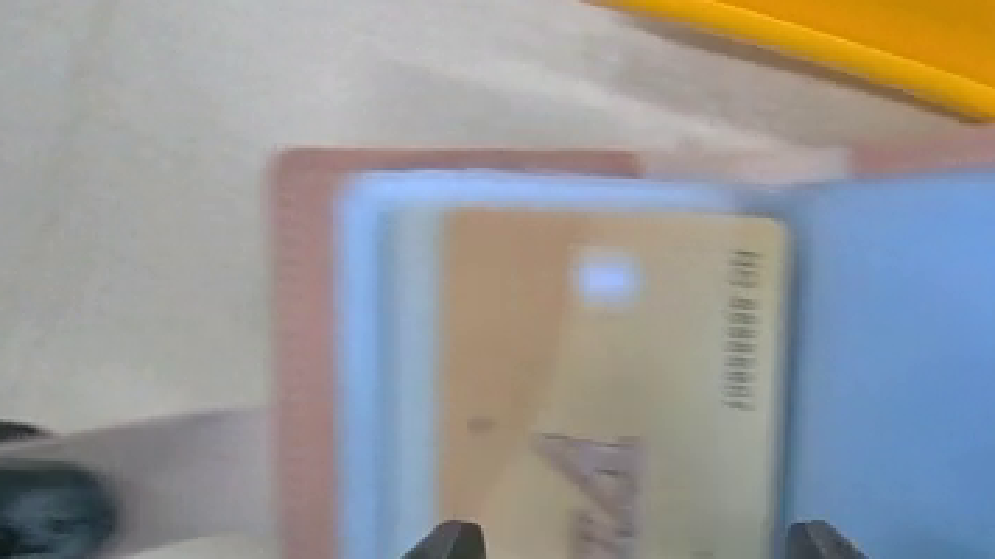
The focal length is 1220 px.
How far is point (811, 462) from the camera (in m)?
0.174
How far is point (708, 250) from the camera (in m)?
0.172
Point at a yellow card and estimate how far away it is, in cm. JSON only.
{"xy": [610, 345], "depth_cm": 17.7}
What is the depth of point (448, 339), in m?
0.179
